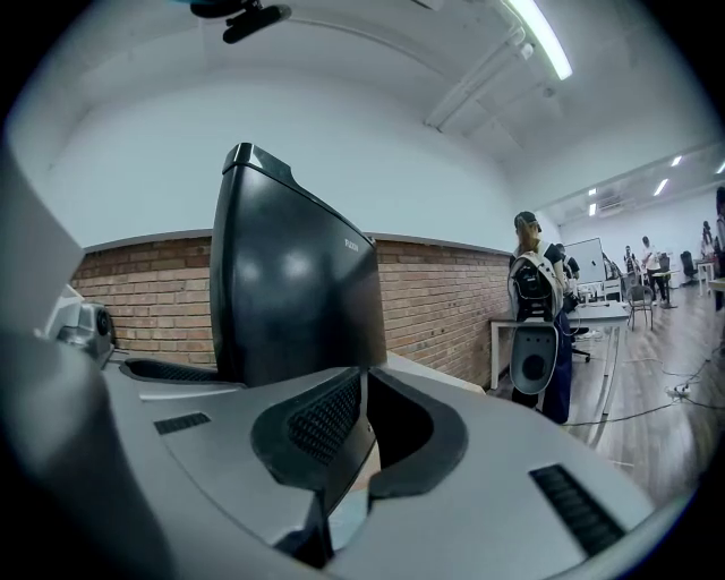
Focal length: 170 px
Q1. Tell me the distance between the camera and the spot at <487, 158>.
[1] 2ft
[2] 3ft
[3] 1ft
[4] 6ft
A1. [4]

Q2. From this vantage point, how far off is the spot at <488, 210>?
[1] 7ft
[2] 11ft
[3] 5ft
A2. [3]

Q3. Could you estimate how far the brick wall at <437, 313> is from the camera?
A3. 4ft

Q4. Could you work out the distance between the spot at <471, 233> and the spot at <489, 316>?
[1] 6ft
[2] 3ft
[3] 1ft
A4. [2]

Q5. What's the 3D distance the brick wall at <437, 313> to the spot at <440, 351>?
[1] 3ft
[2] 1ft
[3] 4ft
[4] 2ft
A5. [2]

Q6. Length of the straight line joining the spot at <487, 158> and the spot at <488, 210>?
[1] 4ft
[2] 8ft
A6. [1]

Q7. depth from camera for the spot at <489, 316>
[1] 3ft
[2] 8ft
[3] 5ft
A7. [3]

